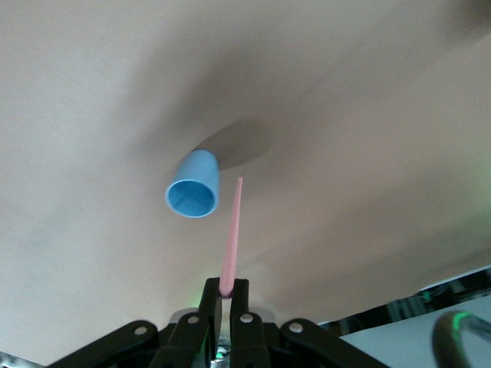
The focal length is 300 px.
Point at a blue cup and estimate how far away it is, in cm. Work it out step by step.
Location: (192, 195)
Edges: (192, 152), (192, 217)
Size in the image = 217 - 152 = 65 px
True size ≈ 10.9 cm
Distance from the camera = focal length × true size / size in the image = 300 × 10.9 / 65 = 50.3 cm
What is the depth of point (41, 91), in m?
0.45
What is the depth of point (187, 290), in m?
0.79
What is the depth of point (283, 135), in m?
0.49
